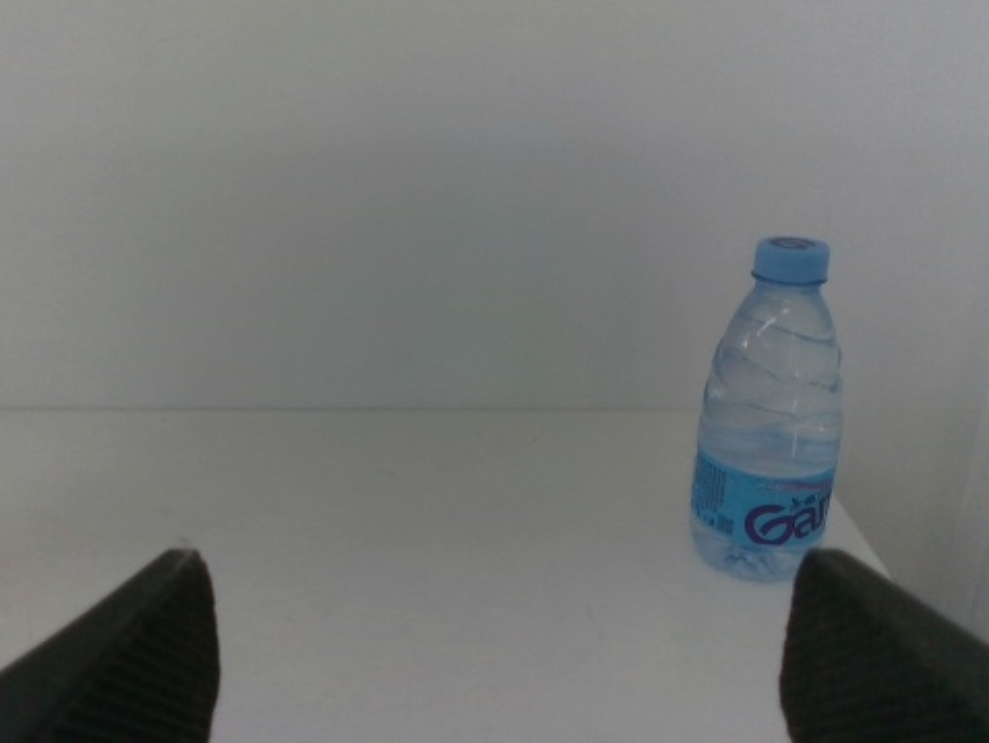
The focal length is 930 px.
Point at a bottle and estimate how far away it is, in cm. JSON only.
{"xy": [772, 421], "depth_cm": 43.7}
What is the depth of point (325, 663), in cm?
40.3
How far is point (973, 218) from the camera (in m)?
0.601
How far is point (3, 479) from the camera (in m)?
0.561
